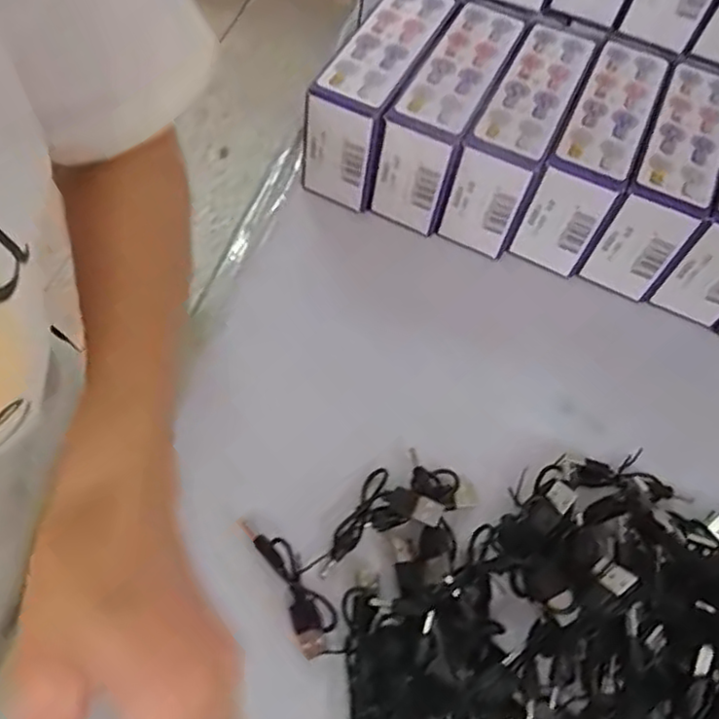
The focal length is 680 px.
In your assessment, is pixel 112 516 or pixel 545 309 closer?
pixel 112 516

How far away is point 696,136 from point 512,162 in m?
0.121

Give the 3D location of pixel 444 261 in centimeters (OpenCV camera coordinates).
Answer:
(5.6, -6.5, 45.8)

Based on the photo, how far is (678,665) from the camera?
0.316 m

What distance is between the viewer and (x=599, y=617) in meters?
0.300

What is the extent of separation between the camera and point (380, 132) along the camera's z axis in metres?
0.400

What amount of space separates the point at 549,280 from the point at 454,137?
0.122 m

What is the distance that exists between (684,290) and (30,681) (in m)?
0.402

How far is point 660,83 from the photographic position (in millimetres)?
437

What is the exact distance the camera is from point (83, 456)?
0.774 feet

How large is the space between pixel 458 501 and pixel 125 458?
180 millimetres

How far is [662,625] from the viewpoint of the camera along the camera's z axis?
0.310m

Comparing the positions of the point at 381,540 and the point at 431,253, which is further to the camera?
the point at 431,253

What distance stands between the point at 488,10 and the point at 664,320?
23.2 cm

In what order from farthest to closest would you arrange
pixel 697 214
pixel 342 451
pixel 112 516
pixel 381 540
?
1. pixel 342 451
2. pixel 697 214
3. pixel 381 540
4. pixel 112 516

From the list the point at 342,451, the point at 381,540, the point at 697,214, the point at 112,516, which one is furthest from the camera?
the point at 342,451

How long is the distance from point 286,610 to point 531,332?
236mm

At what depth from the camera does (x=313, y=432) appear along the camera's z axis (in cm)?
43.6

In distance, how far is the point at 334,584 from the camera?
32.6 centimetres

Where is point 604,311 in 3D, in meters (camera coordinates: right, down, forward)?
(0.161, -0.031, 0.455)

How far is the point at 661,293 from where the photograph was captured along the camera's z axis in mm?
437

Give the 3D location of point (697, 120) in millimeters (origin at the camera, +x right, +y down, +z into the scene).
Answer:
(203, -144, 422)

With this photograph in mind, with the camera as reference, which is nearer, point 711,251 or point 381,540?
point 381,540
